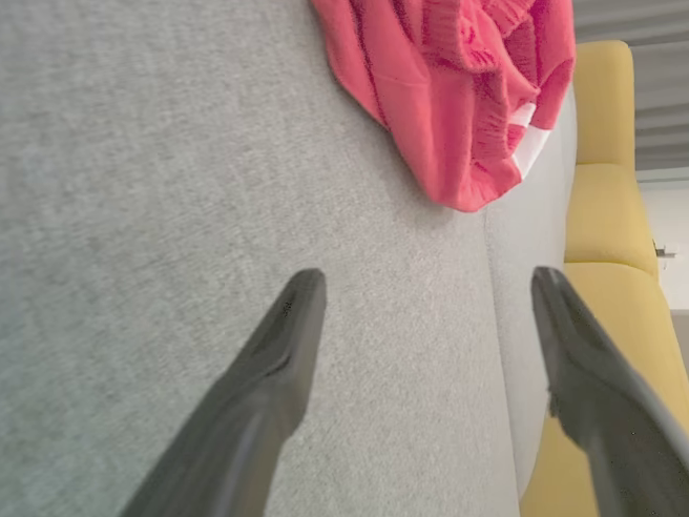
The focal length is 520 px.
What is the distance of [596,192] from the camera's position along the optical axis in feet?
7.222

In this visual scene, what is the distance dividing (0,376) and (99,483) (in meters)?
0.032

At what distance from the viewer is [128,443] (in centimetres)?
12.2

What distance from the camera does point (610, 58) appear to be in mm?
2451

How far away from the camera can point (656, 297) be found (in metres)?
1.439

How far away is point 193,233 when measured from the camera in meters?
0.135

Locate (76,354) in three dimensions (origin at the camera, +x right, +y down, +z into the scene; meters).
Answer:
(-0.054, 0.019, 0.113)

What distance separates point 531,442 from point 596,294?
2.685ft

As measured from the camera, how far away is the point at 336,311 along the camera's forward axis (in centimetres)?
18.6

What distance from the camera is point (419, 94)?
0.628ft

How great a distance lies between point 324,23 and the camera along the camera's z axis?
0.586ft

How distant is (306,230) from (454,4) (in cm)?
9.4

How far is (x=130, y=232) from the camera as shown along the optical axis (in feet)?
0.398

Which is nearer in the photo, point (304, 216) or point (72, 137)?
point (72, 137)

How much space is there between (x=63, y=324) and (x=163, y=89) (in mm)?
57

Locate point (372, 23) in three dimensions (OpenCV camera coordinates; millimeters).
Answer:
(10, -83, 178)

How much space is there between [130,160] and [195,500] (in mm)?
81

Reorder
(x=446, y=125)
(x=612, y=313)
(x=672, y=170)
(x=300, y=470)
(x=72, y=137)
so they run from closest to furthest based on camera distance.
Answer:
(x=72, y=137)
(x=300, y=470)
(x=446, y=125)
(x=612, y=313)
(x=672, y=170)

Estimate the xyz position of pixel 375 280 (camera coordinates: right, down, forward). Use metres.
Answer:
(0.013, 0.009, 0.212)

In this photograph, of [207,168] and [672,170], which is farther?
[672,170]

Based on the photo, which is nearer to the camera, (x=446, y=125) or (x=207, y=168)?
(x=207, y=168)

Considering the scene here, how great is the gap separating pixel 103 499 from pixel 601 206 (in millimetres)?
2262

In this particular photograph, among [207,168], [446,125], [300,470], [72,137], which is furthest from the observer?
[446,125]
